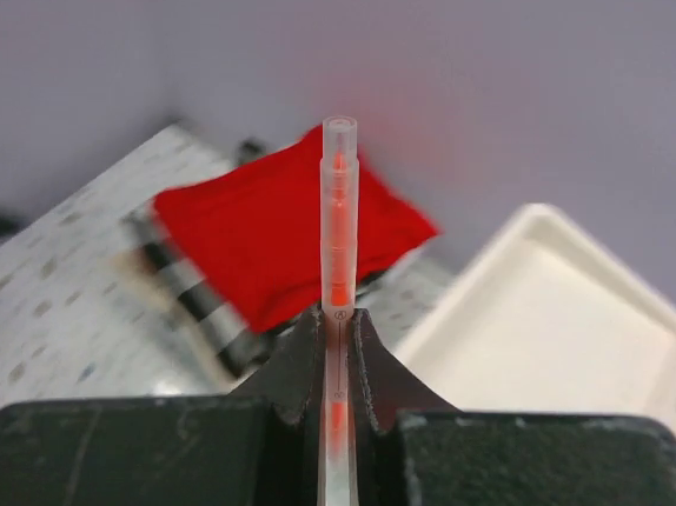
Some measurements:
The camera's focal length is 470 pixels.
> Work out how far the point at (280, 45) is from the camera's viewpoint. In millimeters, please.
630
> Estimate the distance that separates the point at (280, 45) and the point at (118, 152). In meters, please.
0.394
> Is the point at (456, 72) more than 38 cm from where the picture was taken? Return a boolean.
True
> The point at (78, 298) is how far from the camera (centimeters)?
65.4
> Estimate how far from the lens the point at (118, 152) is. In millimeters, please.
838
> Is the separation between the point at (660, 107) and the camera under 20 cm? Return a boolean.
False
